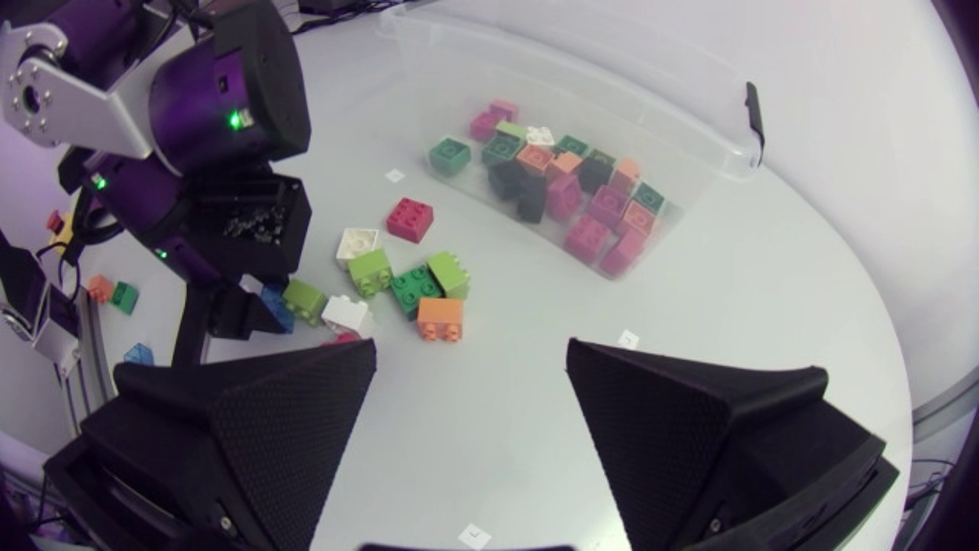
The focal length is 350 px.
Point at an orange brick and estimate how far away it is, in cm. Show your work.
Position in the image: (439, 311)
Endpoints: (418, 319), (462, 319)
Apparent span = 462 - 418 = 44 px
Actual span ≈ 3.1 cm
Depth = focal length · actual span / apparent span = 350 · 3.1 / 44 = 24.7 cm
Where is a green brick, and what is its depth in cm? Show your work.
Position in the image: (372, 274)
Endpoints: (362, 254), (380, 290)
Apparent span = √((380 - 362)² + (290 - 254)²) = 40 px
Actual span ≈ 3.2 cm
Depth = focal length · actual span / apparent span = 350 · 3.2 / 40 = 28.0 cm
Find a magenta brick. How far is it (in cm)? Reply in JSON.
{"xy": [589, 231], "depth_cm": 26.8}
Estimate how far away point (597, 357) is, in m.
0.085
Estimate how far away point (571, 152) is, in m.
0.220
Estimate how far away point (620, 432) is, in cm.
7.2
